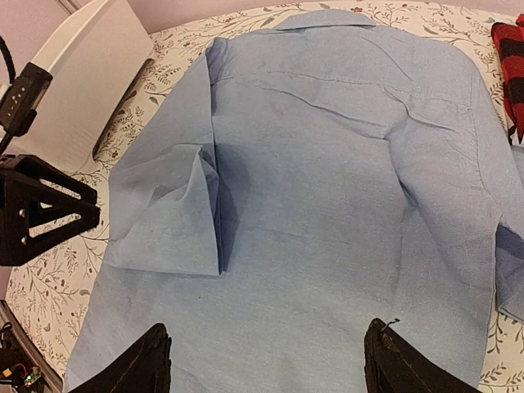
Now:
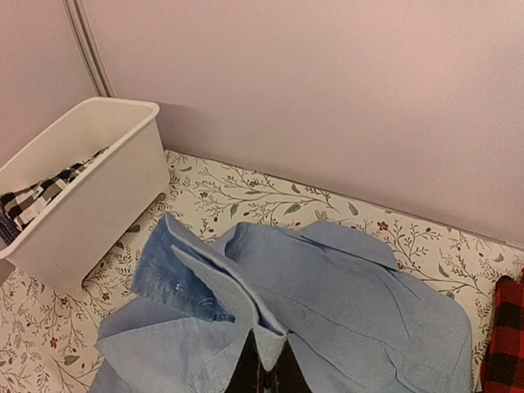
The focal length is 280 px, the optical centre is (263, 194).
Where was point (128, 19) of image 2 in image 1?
out of view
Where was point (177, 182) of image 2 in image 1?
[162, 48]
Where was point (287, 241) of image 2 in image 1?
[265, 38]
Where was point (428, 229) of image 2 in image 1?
[404, 5]
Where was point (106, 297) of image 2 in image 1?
[115, 154]
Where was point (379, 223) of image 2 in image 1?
[352, 9]
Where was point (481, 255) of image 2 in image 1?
[468, 18]
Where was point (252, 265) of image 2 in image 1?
[236, 64]
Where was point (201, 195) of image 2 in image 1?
[185, 45]
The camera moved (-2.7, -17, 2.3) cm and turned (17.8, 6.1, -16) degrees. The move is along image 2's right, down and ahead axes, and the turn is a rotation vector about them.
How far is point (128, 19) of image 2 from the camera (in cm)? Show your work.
Same point in image 1: out of view, so can't triangulate
Depth ≈ 40.7 cm
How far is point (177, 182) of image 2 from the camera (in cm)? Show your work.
Same point in image 1: (162, 48)
Lens distortion: too large to triangulate
Depth ≈ 53.4 cm
